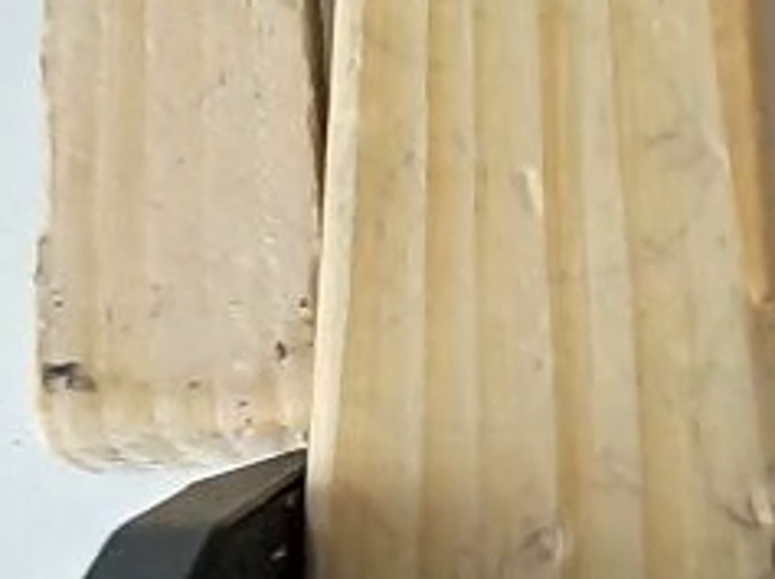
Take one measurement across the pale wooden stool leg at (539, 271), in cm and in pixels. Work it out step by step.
True span ≈ 4.0 cm
Opposite edges: (322, 271), (773, 271)
Apparent span = 773 − 322 = 451 px
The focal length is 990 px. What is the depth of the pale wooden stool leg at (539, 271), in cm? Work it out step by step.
Depth = focal length × true span ÷ apparent span = 990 × 4.0 ÷ 451 = 8.8 cm
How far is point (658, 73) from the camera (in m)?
0.093
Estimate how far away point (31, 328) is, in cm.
10.9
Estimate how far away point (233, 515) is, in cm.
7.4
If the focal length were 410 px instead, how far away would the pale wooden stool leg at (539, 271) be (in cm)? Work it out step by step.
Depth = focal length × true span ÷ apparent span = 410 × 4.0 ÷ 451 = 3.6 cm
